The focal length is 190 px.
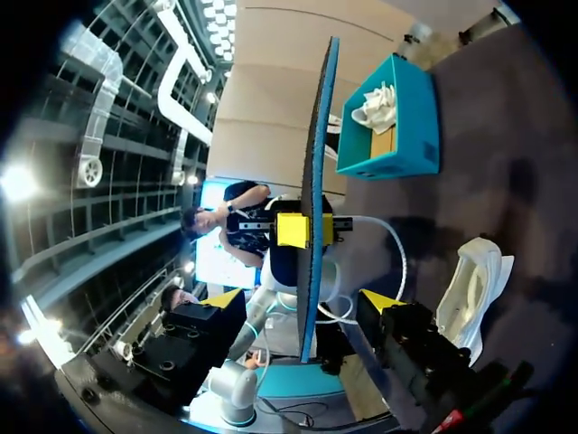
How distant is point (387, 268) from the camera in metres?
0.527

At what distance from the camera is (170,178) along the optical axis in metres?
4.687

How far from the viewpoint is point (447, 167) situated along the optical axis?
32.5cm

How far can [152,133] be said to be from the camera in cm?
341.5

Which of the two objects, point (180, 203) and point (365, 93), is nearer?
point (365, 93)

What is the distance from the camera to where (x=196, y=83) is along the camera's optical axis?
165.07 inches

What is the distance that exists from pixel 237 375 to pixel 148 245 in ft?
18.778

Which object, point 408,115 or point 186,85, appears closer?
point 408,115

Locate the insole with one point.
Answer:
[312,208]

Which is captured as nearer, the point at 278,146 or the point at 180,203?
the point at 278,146

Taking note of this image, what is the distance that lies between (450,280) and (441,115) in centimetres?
39.0

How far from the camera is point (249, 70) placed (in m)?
1.634

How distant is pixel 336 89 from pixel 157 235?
18.751ft

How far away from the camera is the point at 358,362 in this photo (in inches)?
66.19

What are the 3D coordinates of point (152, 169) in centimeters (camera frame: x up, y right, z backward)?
(150.0, -424.9, -401.4)

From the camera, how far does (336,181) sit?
2.065 metres

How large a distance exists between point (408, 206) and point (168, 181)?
6.197 m

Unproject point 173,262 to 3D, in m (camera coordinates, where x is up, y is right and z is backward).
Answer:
(-1.370, -4.366, -5.330)
